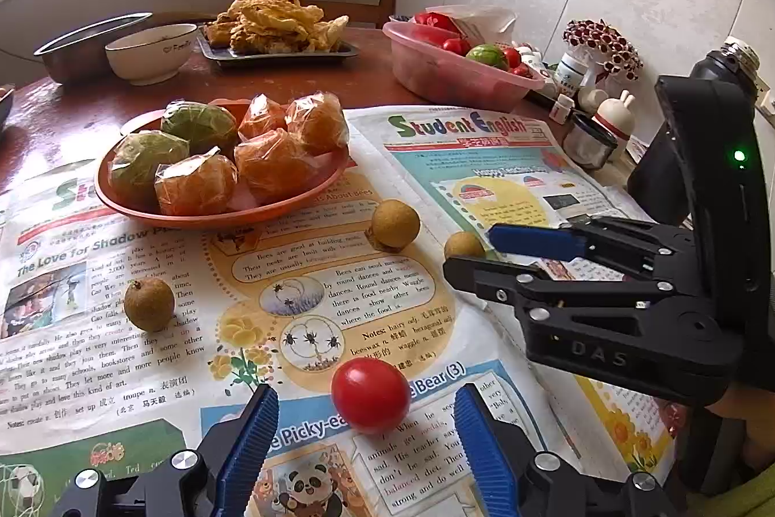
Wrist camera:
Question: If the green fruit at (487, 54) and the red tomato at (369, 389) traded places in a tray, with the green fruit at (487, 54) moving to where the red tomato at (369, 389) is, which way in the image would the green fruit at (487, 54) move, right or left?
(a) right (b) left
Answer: b

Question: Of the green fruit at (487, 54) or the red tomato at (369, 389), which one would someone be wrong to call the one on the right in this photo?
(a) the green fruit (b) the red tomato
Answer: b

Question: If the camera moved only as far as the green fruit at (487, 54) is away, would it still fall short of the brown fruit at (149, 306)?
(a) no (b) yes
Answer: a

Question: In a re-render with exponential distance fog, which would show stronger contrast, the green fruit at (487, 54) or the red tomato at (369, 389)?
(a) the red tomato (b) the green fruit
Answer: a

